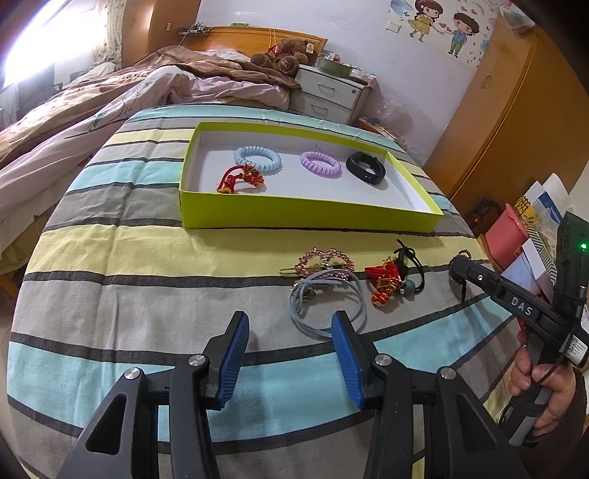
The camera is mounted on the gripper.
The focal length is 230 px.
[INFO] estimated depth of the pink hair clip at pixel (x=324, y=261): 16.6 cm
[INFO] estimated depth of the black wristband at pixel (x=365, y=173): 26.8 cm
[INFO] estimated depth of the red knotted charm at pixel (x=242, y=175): 19.3 cm
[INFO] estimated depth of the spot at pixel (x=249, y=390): 10.5 cm
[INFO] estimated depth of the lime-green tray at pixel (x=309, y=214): 17.7 cm
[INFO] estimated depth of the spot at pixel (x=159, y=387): 6.4 cm
